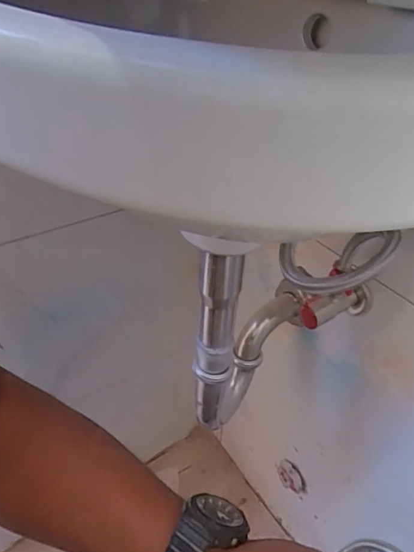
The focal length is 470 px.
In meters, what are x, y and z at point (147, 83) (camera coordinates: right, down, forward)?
(-0.016, -0.053, 0.128)

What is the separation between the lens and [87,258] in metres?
0.586

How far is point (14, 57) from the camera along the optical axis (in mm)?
141

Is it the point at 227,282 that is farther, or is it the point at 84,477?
the point at 227,282

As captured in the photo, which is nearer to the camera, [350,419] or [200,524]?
[200,524]

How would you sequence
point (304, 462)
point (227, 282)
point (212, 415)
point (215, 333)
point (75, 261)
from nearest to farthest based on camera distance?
point (227, 282) → point (215, 333) → point (212, 415) → point (75, 261) → point (304, 462)

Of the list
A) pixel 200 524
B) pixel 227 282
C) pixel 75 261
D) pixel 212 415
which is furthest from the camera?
pixel 75 261

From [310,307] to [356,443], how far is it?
0.834ft

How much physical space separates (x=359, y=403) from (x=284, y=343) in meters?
0.130

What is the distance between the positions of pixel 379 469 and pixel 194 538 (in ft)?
1.278

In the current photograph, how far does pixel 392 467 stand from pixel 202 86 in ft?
1.907

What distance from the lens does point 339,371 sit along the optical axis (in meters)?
0.589

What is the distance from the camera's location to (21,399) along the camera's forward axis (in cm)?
36.2

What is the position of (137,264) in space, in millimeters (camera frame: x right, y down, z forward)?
(-89, -14, 596)

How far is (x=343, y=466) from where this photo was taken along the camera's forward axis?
652 mm

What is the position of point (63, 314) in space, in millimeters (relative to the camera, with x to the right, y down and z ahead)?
(-182, 48, 594)

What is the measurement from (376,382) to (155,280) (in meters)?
0.303

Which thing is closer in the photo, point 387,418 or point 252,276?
point 387,418

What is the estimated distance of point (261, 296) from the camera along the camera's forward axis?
65.7 cm

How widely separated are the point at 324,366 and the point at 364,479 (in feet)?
0.540

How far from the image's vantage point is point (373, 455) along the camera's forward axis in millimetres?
601

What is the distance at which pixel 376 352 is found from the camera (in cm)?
52.4

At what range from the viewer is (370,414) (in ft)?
1.889
